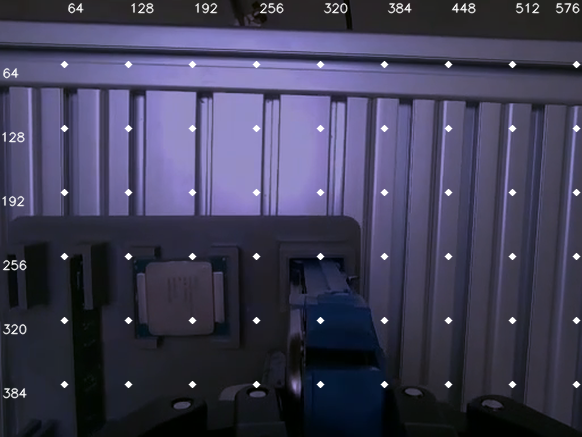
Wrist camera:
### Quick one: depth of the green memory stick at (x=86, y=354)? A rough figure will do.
~0.24 metres

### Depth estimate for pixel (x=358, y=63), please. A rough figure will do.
~0.27 metres

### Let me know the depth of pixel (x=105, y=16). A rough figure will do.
~1.02 metres

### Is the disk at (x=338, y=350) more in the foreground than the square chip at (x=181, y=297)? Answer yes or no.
yes

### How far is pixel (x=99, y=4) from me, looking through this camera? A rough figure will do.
~1.02 metres

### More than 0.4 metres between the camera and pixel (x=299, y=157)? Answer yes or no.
no

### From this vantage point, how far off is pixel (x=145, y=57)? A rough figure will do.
~0.26 metres

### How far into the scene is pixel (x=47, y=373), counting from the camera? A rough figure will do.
~0.26 metres

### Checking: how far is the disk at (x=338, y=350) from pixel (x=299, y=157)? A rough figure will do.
~0.16 metres

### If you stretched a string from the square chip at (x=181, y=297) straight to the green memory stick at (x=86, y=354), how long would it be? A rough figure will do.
~0.06 metres

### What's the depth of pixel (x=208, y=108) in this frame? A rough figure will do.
~0.26 metres

